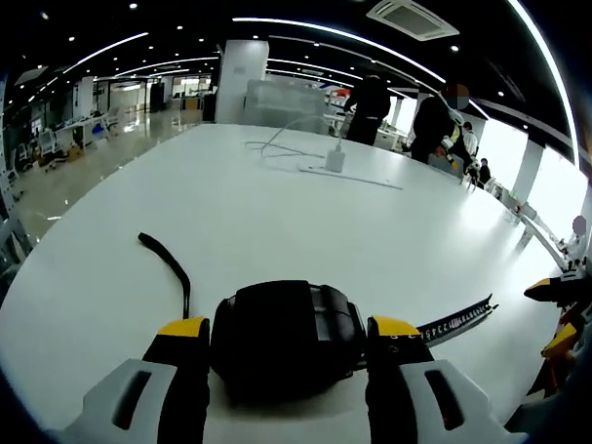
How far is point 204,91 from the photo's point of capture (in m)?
4.39

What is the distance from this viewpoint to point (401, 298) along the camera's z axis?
201mm

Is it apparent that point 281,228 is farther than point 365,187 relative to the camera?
No

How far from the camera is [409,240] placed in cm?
30.4

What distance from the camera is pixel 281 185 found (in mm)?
381

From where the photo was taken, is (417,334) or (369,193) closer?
(417,334)

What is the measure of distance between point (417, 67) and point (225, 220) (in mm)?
5708

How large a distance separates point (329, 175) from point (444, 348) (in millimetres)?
423

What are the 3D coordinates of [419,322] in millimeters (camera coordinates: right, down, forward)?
(134, 108, 173)

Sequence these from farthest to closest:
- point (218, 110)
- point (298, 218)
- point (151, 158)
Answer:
point (218, 110) > point (151, 158) > point (298, 218)

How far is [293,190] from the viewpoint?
372mm

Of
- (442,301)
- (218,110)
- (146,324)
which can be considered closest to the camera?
(146,324)

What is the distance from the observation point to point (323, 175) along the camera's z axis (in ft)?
1.55

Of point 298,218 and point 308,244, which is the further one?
point 298,218

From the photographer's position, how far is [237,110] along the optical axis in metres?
4.13

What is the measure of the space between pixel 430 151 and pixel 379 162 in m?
0.78

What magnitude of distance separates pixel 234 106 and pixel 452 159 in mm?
4503

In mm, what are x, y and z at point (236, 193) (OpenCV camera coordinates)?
(-99, -47, 330)

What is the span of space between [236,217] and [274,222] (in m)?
0.05

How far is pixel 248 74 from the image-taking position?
3.72 meters

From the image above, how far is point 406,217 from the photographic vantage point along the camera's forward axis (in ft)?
1.23

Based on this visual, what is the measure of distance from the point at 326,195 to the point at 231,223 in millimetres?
192

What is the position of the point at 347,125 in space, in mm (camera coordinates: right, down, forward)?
(768, -1438, 2759)
